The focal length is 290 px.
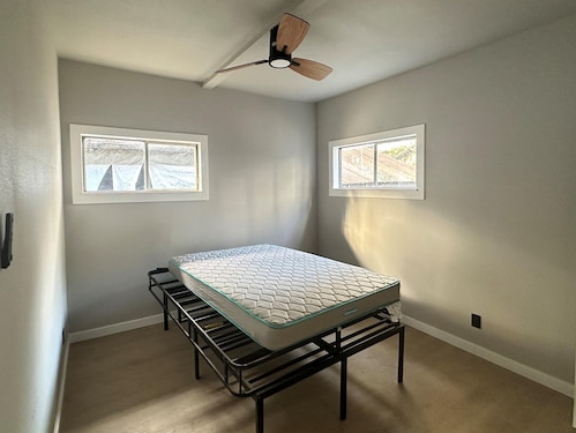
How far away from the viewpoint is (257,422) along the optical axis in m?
1.52

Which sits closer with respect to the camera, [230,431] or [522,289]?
[230,431]

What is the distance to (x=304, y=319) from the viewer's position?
171cm

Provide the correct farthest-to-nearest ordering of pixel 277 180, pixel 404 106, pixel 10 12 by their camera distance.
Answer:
pixel 277 180 > pixel 404 106 > pixel 10 12

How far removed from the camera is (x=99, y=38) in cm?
205

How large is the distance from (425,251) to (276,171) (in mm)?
1915

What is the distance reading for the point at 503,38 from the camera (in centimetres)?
232

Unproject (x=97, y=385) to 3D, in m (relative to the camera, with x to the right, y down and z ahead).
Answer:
(-1.40, 1.22, 2.11)

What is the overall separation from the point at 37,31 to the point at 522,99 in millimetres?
3152

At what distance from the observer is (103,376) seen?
2.21 meters

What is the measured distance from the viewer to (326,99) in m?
3.88

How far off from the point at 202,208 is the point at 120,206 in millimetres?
835

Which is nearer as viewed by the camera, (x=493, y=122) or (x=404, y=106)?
(x=493, y=122)

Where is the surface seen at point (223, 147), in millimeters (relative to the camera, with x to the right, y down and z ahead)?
(-764, -817, 3311)

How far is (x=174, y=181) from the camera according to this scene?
10.3 ft

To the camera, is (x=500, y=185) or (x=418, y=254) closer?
(x=500, y=185)

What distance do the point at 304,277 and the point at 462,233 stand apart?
4.87 ft

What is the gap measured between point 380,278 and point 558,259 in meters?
1.21

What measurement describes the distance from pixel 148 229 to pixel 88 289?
0.76m

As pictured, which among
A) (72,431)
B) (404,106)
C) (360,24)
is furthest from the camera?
(404,106)

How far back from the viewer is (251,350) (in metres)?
2.64

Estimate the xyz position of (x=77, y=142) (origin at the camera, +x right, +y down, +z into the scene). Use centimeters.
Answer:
(-193, -68, 249)

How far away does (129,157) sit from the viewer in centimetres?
283
